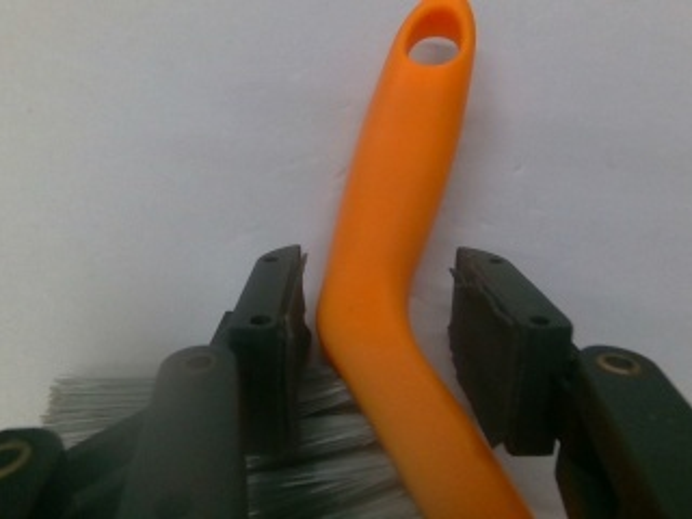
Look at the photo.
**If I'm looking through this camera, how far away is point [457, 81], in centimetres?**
10.3 centimeters.

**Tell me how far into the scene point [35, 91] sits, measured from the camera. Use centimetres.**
14.4 centimeters.

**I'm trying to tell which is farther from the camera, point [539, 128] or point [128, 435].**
Point [539, 128].

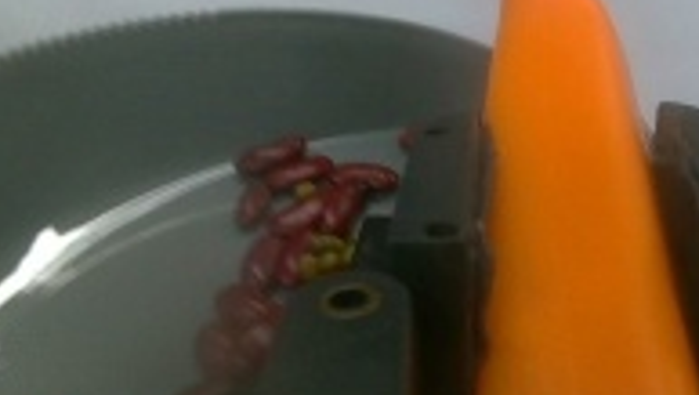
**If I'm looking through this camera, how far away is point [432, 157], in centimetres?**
9.4 centimeters.

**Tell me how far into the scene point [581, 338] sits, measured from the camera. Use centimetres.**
7.6 centimeters.

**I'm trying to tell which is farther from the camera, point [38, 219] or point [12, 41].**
Point [12, 41].

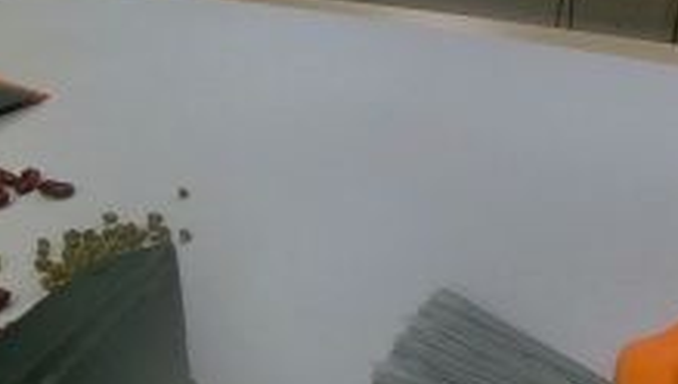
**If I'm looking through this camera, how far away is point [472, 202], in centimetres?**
26.3 centimeters.

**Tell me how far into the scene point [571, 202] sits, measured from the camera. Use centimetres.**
25.7 centimeters.

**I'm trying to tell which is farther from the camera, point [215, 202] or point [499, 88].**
Point [499, 88].

